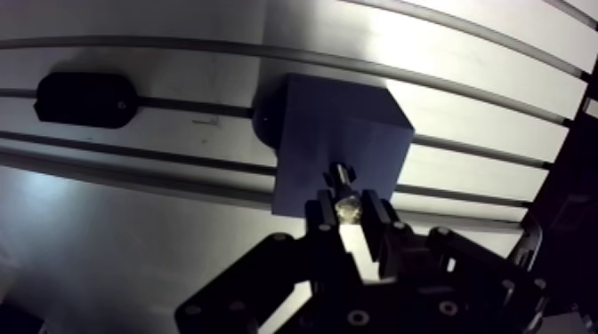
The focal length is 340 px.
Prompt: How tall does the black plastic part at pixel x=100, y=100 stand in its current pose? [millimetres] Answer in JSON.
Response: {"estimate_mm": 18}

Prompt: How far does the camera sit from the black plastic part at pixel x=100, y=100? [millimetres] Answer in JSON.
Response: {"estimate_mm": 240}

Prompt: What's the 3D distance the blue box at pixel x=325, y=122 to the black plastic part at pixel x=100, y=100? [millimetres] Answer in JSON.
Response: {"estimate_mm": 182}

